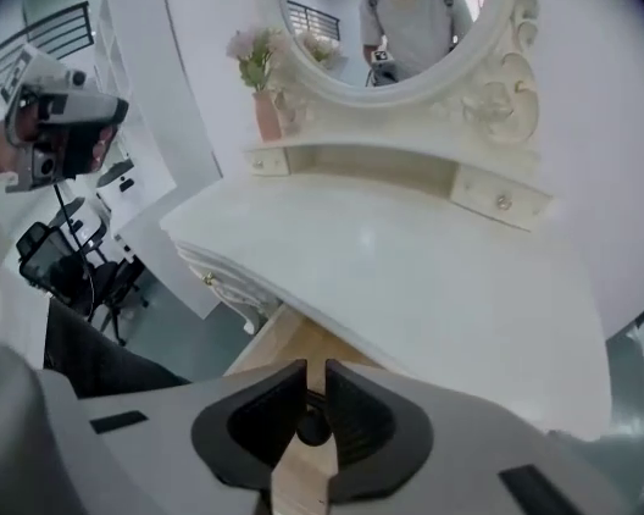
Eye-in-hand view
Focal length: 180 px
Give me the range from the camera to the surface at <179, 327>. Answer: 97.3 cm
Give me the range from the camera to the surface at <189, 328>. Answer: 96.6 cm
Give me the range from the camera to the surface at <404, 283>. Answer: 19.0 cm
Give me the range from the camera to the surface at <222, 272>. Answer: 33.5 cm
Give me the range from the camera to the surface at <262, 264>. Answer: 24.2 cm
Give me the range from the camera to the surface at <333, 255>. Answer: 23.5 cm
